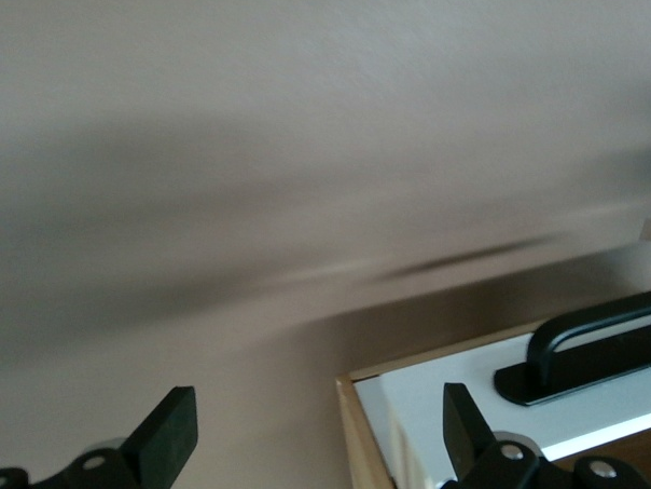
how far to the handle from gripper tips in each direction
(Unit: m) right 0.131 meters, up 0.009 meters and forward 0.059 meters
